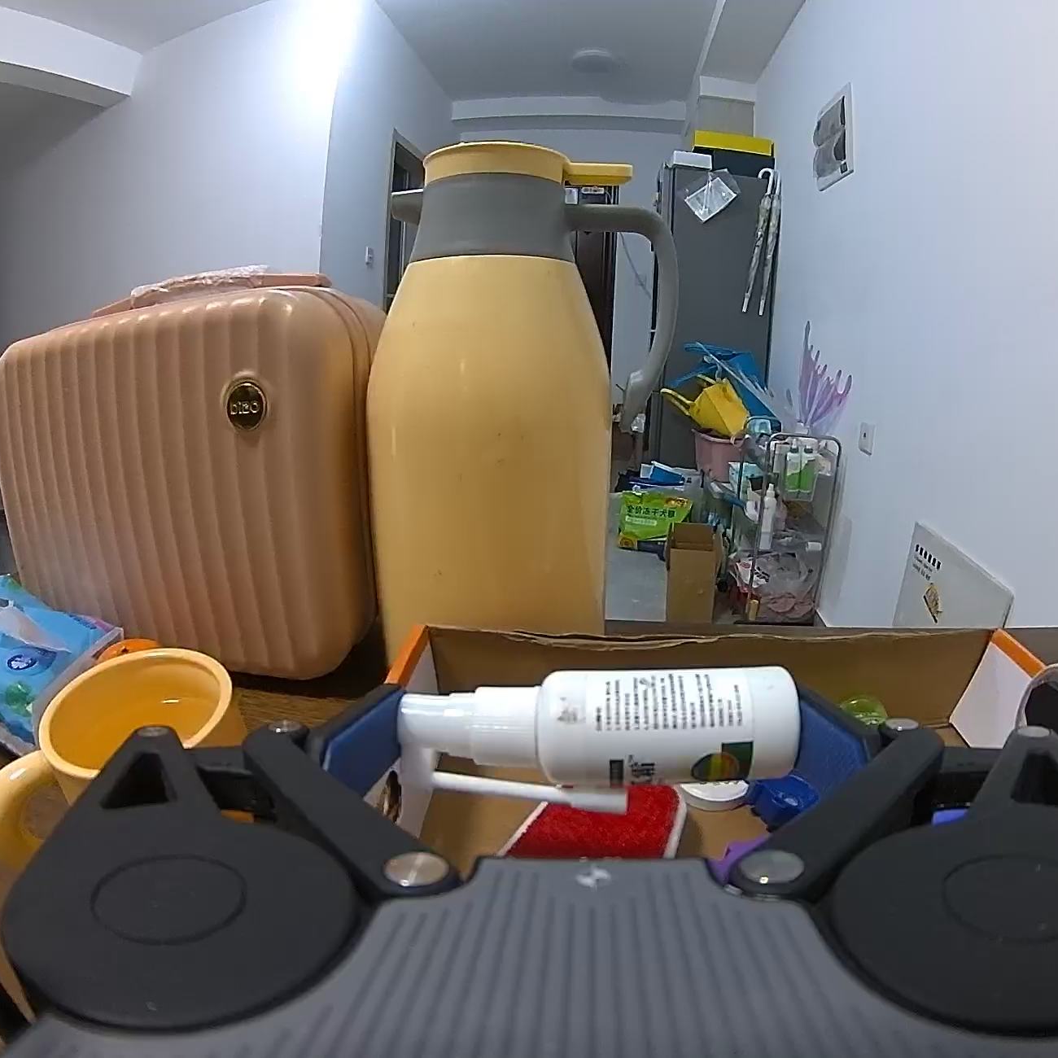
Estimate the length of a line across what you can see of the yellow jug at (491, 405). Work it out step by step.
True size ≈ 14.3 cm
Edge pixels: (368, 390), (630, 422)
Size in pixels = √((630 - 368)² + (422 - 390)²) = 264 px
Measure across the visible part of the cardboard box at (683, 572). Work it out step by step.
True size ≈ 17.2 cm
Edge pixels: (666, 571), (716, 574)
Size in pixels = √((716 - 666)² + (574 - 571)²) = 50 px
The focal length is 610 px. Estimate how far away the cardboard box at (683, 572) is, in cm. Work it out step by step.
Distance from the camera = focal length × true size / size in pixels = 610 × 17.2 / 50 = 209.8 cm
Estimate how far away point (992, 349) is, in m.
0.99
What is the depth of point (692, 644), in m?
0.30
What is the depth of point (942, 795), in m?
0.08
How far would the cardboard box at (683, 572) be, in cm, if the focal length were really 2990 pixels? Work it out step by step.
Distance from the camera = focal length × true size / size in pixels = 2990 × 17.2 / 50 = 1028.6 cm
